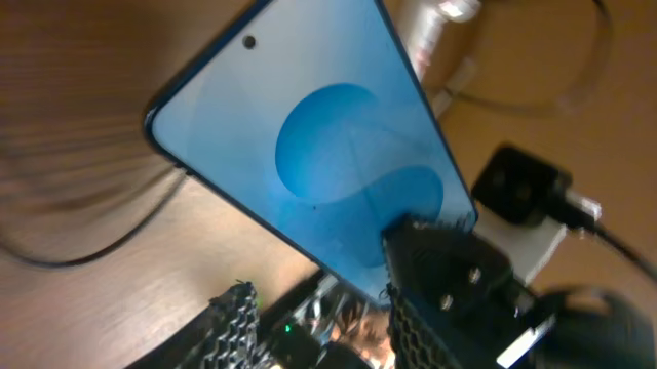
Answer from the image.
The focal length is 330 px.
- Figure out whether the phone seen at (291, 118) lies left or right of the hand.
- left
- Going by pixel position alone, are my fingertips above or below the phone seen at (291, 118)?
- below
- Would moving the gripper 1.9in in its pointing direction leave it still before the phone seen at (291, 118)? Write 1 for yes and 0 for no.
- 0
